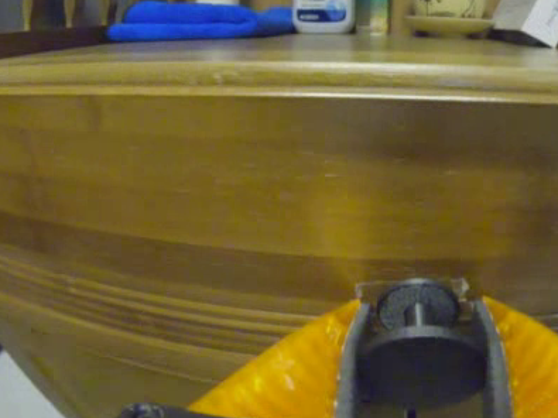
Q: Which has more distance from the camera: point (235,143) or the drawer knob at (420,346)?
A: point (235,143)
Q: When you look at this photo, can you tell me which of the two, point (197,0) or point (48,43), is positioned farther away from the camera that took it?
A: point (197,0)
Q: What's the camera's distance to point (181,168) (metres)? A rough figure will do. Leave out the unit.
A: 0.14
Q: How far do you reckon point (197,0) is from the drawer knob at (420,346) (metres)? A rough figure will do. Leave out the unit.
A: 0.43
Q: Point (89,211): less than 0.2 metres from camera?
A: yes
